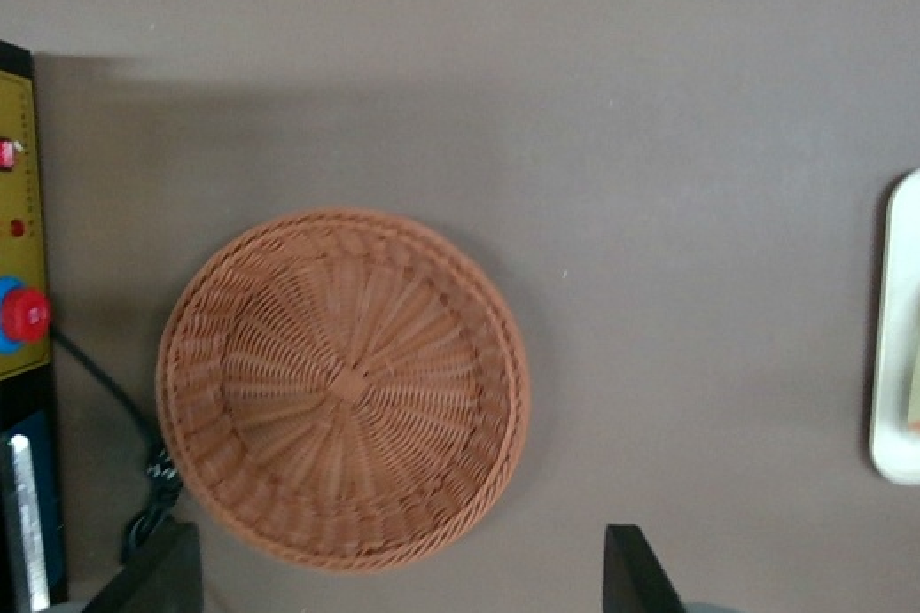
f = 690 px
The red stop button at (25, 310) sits 51 centimetres from the camera.
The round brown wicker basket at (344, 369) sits 57 centimetres from the camera.
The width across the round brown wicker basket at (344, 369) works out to 29 centimetres.
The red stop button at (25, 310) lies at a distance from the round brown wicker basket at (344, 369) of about 24 centimetres.
